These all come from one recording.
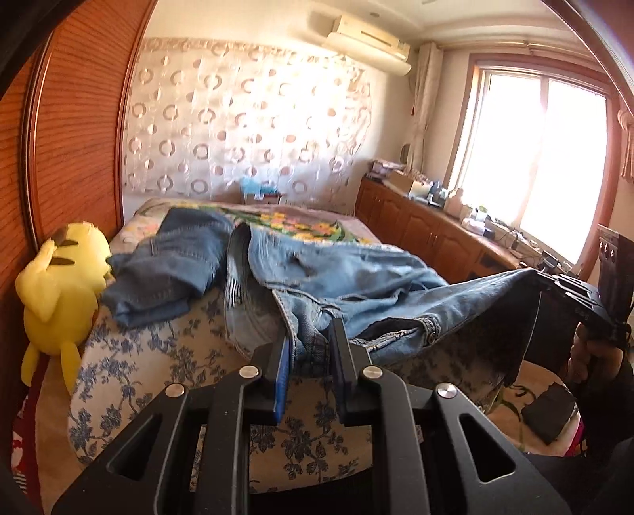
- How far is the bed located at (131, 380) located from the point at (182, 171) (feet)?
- 6.7 feet
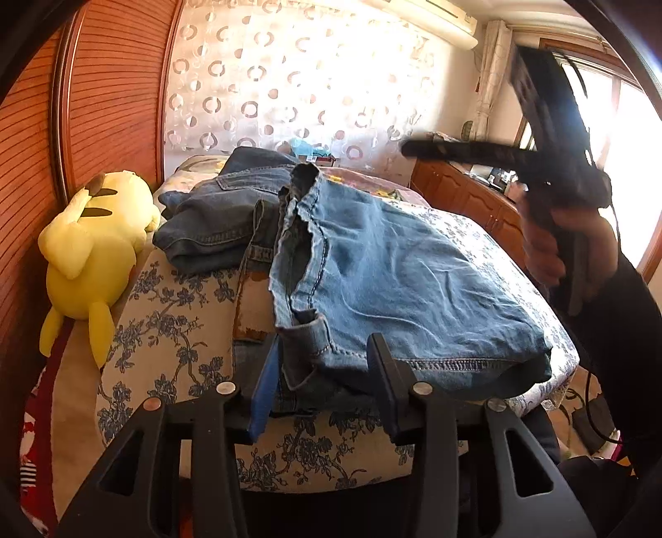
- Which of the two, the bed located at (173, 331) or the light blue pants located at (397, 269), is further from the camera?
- The light blue pants
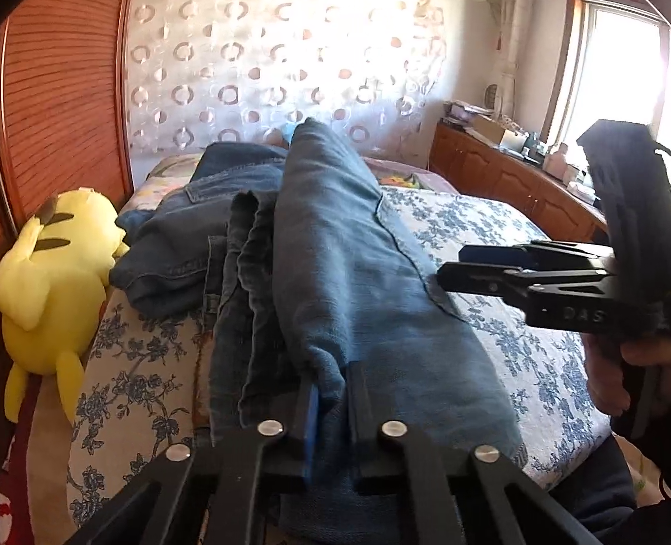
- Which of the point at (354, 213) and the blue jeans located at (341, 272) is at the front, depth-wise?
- The blue jeans located at (341, 272)
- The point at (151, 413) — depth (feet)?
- 0.5 feet
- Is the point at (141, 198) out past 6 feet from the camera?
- No
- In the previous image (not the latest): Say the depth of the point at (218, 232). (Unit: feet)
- 0.8 feet
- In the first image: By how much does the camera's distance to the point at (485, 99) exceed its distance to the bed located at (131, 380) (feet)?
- 3.8 feet
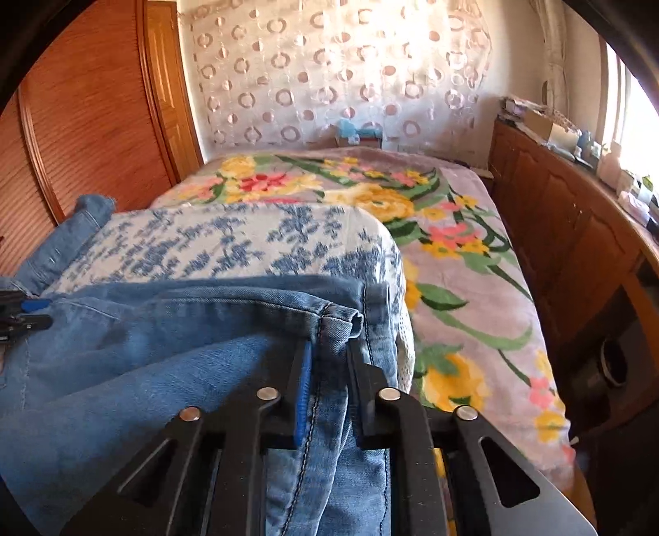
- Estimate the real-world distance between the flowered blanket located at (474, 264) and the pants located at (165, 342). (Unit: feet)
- 2.2 feet
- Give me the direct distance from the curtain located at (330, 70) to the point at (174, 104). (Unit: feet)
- 4.1 feet
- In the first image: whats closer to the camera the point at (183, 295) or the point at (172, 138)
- The point at (183, 295)
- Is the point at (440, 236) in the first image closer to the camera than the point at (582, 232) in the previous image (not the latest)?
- No
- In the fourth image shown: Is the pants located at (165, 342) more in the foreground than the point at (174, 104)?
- Yes
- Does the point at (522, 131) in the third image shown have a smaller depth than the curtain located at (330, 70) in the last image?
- No
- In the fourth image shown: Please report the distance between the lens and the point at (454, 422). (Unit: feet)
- 0.2 feet
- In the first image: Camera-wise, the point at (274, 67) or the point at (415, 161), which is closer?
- The point at (274, 67)
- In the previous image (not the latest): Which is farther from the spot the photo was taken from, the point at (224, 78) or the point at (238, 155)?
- The point at (224, 78)
